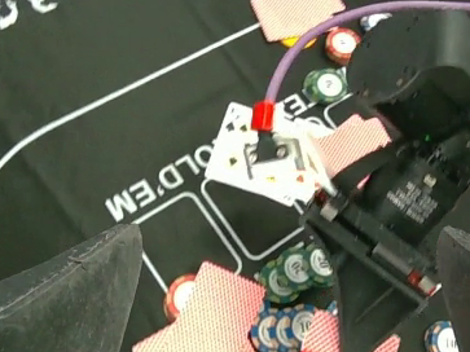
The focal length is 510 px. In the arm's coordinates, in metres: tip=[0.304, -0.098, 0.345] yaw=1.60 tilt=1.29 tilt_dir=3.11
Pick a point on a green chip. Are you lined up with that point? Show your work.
Green chip: pixel (325, 87)
Going straight down, the gripper lands at: (214, 341)
Offset right in the picture ≈ 0.102 m
Offset up in the picture ≈ 0.262 m
Picture right, in the arm's axes = (cos(yaw), sin(yaw)) = (cos(1.60), sin(1.60)) = (-0.029, 1.000)
Picture up, in the arm's axes = (-sin(yaw), cos(yaw)) = (-1.000, -0.029)
Move = offset right × picture right + offset up × picture up = 0.102 × (-0.029, 1.000) + 0.262 × (-1.000, -0.029) = (-0.265, 0.094) m
New position = tip + move = (0.304, -0.098) + (-0.265, 0.094) = (0.039, -0.004) m
Length of the move = √((-0.265)² + 0.094²) = 0.281 m
Lined up (within 0.02 m)? 0.281 ≥ 0.02, so no
